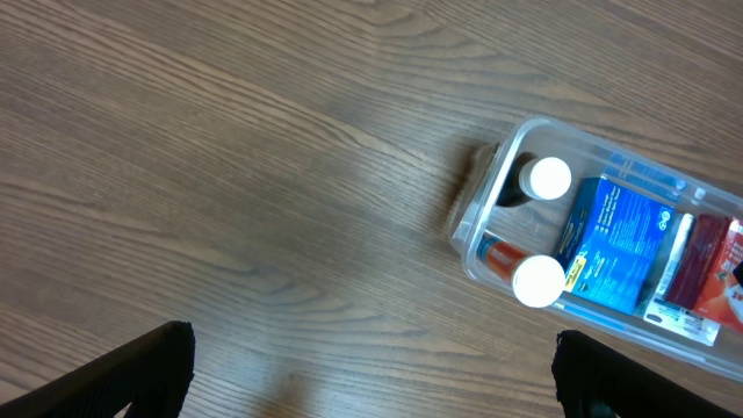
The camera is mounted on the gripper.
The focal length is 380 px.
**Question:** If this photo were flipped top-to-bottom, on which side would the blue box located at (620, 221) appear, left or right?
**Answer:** right

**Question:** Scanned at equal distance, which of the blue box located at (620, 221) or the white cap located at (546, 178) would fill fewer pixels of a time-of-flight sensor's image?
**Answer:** the white cap

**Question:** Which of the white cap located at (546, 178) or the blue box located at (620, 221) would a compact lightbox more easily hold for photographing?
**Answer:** the white cap

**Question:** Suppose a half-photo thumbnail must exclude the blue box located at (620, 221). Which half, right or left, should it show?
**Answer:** left

